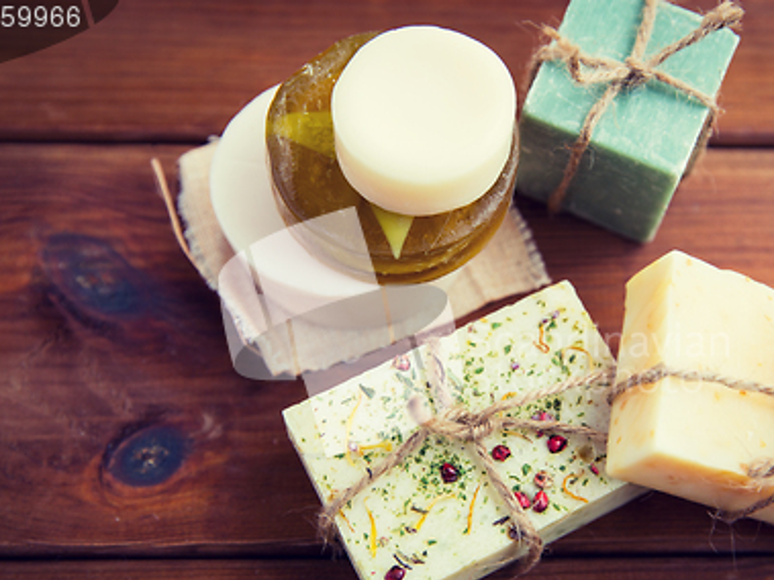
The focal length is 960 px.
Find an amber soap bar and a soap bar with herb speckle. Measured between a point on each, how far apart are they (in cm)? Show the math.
Amber soap bar: pixel (760, 423), depth ~ 22.8 cm
Soap bar with herb speckle: pixel (444, 474), depth ~ 23.5 cm
Offset across the image ~ 7.7 cm
Depth offset = 23.5 - 22.8 = 0.7 cm
Total distance = sqrt(offset across the image**2 + depth offset**2) = sqrt(7.7**2 + 0.7**2) = 7.7 cm
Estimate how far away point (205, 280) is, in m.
0.275
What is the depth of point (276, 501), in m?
0.260
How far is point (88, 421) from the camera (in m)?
0.265
